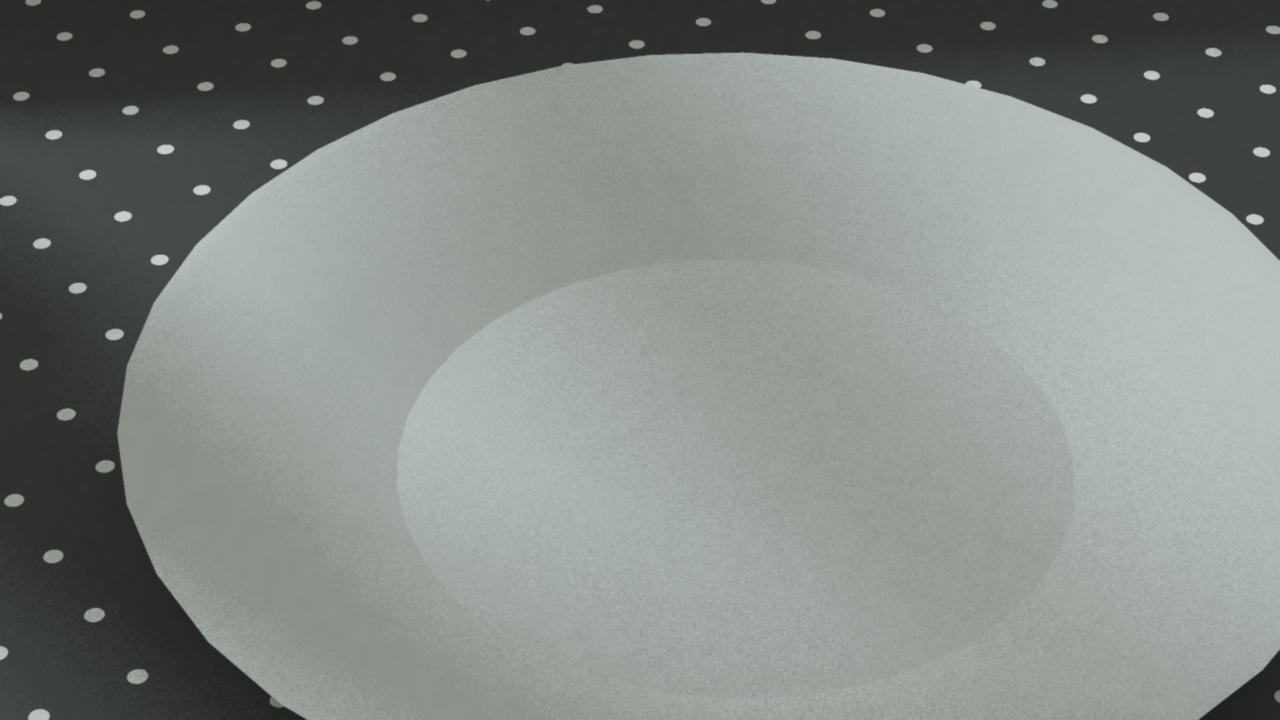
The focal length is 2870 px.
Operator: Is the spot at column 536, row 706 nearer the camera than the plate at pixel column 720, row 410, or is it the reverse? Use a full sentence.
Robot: Comparing the spot at column 536, row 706 with the plate at pixel column 720, row 410, the nearer to the camera is the spot at column 536, row 706.
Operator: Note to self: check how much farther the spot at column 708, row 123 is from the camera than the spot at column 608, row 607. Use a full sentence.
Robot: Behind the spot at column 608, row 607, at a greater camera distance, sits the spot at column 708, row 123, by 7.1 centimeters.
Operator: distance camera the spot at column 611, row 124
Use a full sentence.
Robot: In camera coordinates, the spot at column 611, row 124 has a depth of 43.8 centimeters.
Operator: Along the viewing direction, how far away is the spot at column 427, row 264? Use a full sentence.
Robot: The camera depth at the spot at column 427, row 264 is 41.8 centimeters.
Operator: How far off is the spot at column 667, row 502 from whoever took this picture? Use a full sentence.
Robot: The spot at column 667, row 502 is at a depth of 38.5 centimeters.
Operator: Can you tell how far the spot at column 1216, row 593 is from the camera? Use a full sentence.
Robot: The spot at column 1216, row 593 is at a depth of 35.6 centimeters.
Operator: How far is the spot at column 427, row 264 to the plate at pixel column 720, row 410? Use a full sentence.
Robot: The actual distance between the spot at column 427, row 264 and the plate at pixel column 720, row 410 is close to 5.0 centimeters.
